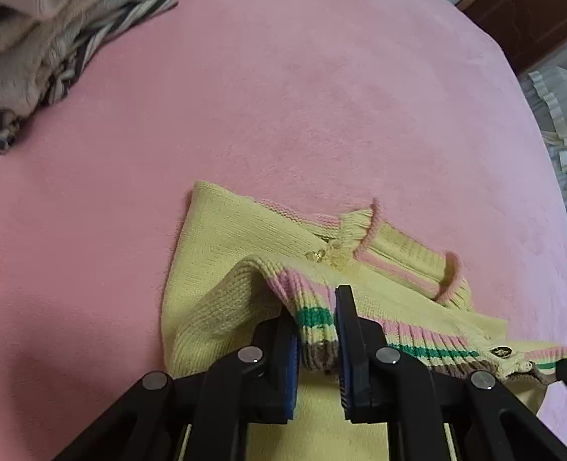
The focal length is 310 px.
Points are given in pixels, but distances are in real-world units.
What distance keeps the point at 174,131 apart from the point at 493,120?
23.21 inches

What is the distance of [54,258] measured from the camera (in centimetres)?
14.4

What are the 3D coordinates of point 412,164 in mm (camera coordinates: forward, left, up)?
(297, -133, 68)

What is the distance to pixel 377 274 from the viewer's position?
218mm

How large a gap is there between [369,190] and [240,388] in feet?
0.719

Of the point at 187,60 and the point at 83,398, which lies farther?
the point at 187,60

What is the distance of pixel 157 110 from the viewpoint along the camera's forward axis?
7.96 inches

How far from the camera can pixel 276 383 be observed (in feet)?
0.240

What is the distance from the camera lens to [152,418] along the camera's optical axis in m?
0.056

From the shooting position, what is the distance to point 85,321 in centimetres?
14.0

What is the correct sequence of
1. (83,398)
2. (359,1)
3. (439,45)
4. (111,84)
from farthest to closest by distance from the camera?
1. (439,45)
2. (359,1)
3. (111,84)
4. (83,398)

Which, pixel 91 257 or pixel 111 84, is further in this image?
pixel 111 84

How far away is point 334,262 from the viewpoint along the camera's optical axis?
0.642ft

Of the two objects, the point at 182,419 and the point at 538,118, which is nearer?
the point at 182,419

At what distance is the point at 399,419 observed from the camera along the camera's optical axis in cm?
5.5

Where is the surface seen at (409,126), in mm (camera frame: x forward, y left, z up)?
(322, -144, 120)

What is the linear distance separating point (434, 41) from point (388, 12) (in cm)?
13.5

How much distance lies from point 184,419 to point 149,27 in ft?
0.979

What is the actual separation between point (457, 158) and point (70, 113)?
1.377ft

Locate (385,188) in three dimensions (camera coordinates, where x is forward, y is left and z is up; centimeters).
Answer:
(26.6, -9.2, 3.7)

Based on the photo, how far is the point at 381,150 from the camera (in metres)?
0.283

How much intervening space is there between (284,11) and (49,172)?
311 millimetres

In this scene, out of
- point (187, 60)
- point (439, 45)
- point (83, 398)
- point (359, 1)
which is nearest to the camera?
point (83, 398)
